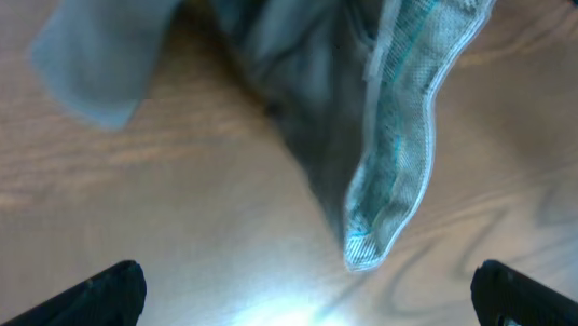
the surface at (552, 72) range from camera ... 462 millimetres.
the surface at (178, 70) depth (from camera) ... 372 millimetres.
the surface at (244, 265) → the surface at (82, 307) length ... 293 millimetres.
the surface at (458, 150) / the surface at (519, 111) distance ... 113 millimetres.
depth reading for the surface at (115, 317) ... 85 millimetres.
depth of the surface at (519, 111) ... 442 millimetres.
